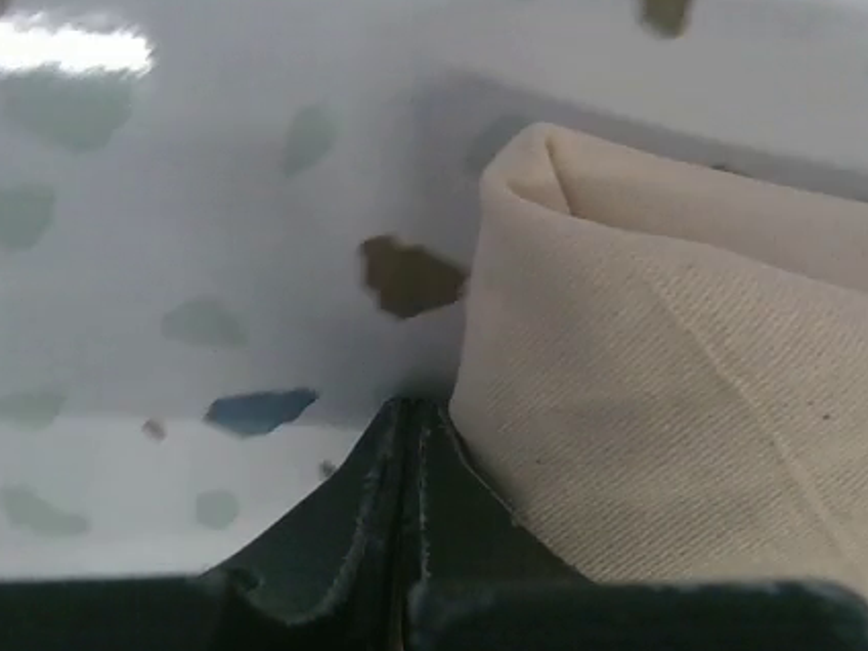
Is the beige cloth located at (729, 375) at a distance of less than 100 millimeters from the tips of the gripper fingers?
yep
